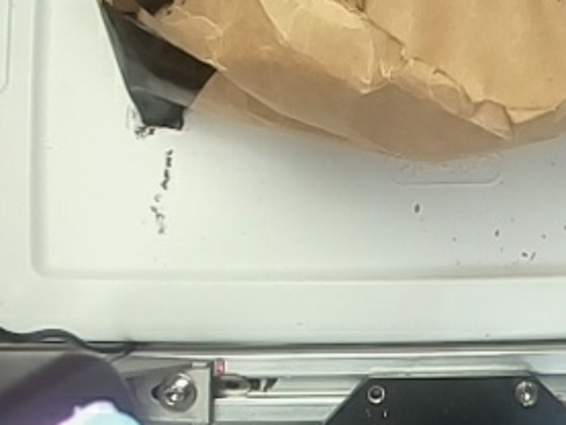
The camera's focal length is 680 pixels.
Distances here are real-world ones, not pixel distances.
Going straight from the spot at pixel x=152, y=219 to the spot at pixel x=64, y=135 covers 6 centimeters.
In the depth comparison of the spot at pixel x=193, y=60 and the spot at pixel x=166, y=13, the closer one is the spot at pixel x=166, y=13.
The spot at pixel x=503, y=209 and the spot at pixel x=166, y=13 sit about 17 centimeters from each other.
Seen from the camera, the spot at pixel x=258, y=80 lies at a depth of 19 centimeters.
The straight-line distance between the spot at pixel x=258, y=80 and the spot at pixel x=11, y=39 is 17 centimeters.
